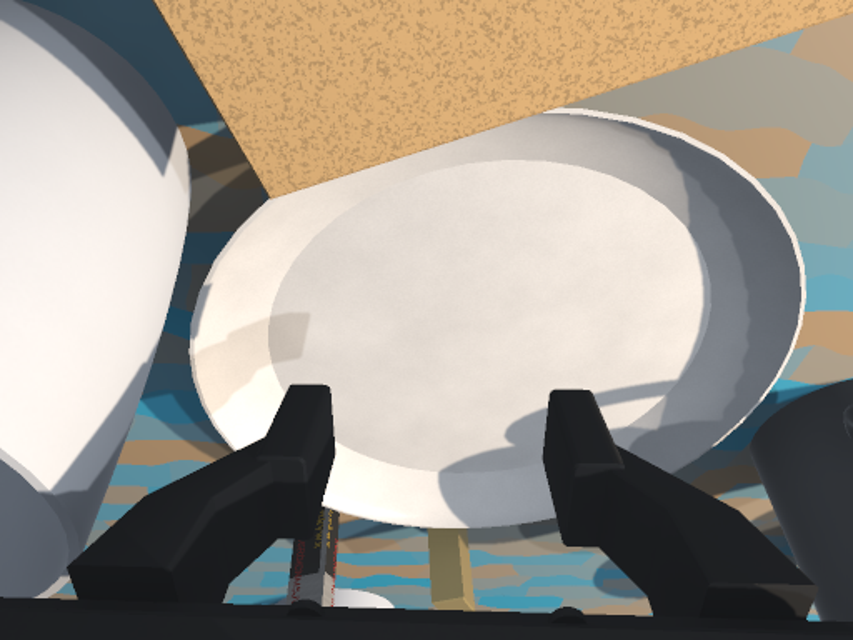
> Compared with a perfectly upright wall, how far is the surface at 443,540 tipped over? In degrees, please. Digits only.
0
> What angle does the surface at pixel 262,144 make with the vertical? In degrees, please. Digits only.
90
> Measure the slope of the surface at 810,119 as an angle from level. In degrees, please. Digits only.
0
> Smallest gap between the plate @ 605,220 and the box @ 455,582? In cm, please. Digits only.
1.3
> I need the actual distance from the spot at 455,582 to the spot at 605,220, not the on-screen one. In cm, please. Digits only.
19.5
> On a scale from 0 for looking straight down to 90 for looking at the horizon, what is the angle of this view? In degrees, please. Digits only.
44
